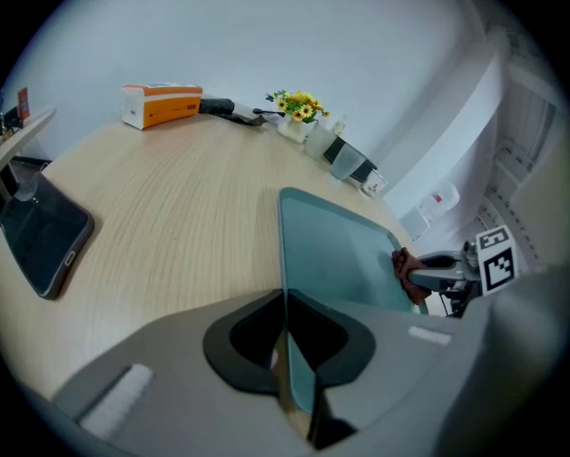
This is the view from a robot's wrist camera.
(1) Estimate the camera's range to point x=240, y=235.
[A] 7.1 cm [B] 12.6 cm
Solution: B
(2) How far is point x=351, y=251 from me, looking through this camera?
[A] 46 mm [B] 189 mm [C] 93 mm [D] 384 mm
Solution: B
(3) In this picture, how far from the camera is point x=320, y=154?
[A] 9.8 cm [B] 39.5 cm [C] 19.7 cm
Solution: B
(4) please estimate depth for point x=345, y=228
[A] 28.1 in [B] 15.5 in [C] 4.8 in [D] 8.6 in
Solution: D
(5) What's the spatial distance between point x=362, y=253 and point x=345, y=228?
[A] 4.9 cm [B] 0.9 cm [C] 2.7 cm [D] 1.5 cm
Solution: A
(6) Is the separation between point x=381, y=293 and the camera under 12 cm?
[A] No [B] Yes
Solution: A
